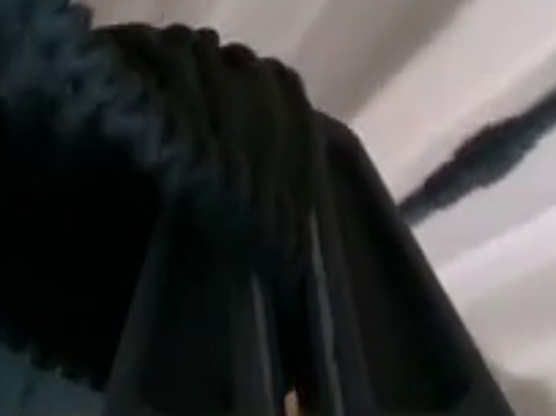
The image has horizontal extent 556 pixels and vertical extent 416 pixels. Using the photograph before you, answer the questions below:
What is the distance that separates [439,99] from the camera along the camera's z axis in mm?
950

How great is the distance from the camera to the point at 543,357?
1.23m

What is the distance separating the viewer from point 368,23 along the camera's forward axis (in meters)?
0.93

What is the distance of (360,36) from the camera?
0.94 m

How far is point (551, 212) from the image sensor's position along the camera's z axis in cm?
98.7

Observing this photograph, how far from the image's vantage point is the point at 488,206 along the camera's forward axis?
1048mm

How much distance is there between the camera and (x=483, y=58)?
0.88 meters

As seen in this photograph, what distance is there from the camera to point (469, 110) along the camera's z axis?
3.264ft
